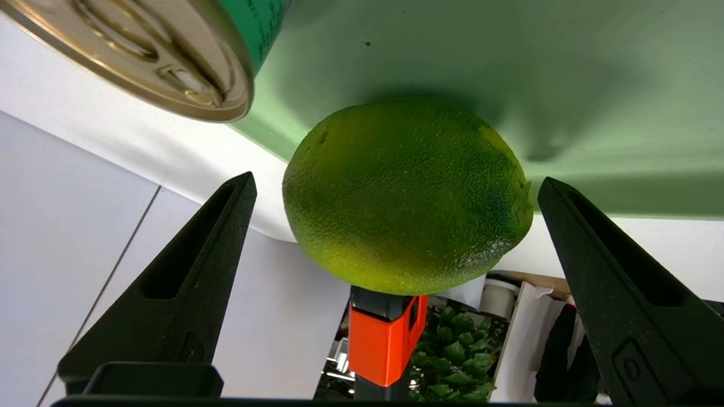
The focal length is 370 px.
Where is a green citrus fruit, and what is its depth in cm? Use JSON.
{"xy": [407, 193], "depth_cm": 9.3}
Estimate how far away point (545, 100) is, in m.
0.101
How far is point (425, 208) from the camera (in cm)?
9.1
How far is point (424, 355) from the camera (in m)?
2.914
